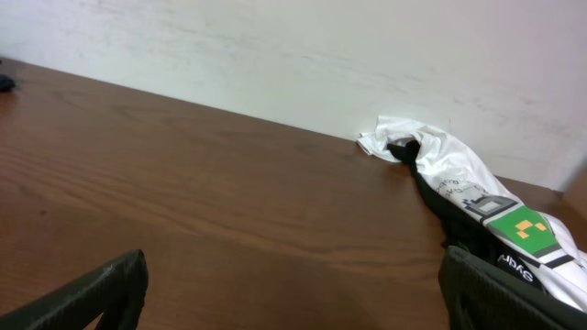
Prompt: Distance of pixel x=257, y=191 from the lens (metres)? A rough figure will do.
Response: Approximately 0.41 metres.

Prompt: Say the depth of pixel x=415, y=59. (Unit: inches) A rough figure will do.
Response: I'd estimate 21 inches.

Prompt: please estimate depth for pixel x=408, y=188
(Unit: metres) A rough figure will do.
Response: Roughly 0.50 metres.

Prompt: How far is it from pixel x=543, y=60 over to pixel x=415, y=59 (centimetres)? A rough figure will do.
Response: Around 22 centimetres.

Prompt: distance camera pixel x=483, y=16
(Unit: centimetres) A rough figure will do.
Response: 49 centimetres.

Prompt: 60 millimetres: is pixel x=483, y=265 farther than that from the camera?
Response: Yes

